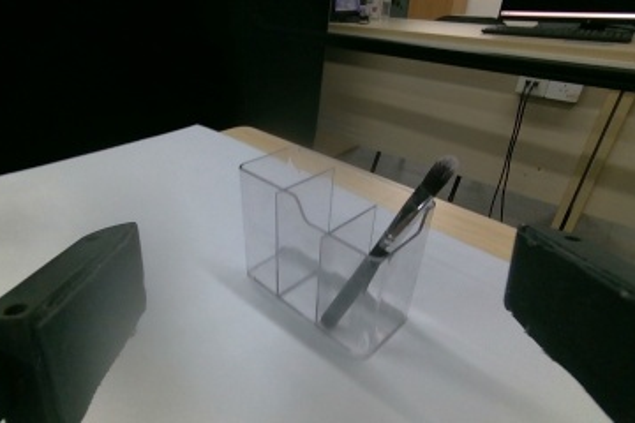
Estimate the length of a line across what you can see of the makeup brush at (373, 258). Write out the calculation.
Real size ≈ 13.8 cm
Endpoints: (323, 325), (452, 157)
Apparent size = √((452 - 323)² + (325 - 157)²) = 212 px
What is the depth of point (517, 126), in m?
1.258
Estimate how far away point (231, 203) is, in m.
0.431
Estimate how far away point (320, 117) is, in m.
1.799
